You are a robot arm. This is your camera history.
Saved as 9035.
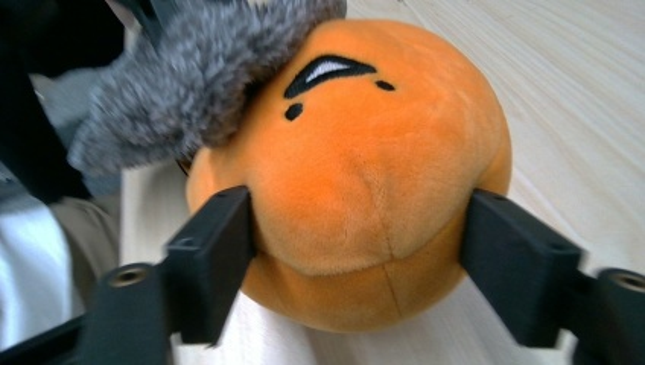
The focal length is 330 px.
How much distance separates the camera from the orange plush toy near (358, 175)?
80 mm
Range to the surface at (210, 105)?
105 mm
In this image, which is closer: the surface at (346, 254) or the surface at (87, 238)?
the surface at (346, 254)
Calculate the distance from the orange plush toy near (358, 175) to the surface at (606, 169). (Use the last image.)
188 mm
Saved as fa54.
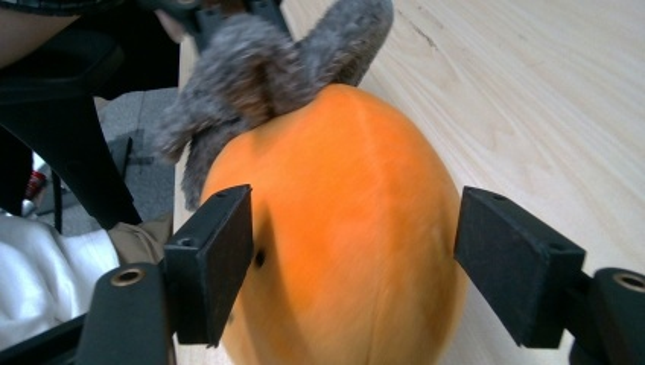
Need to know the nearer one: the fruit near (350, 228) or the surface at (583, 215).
the fruit near (350, 228)
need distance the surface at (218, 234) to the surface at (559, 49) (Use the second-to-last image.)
300 mm
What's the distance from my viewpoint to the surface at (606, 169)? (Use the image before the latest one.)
188 mm
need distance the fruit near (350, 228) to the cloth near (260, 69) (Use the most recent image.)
66 mm
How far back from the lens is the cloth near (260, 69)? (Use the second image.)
121 mm
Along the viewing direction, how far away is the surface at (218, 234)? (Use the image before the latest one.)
71 mm
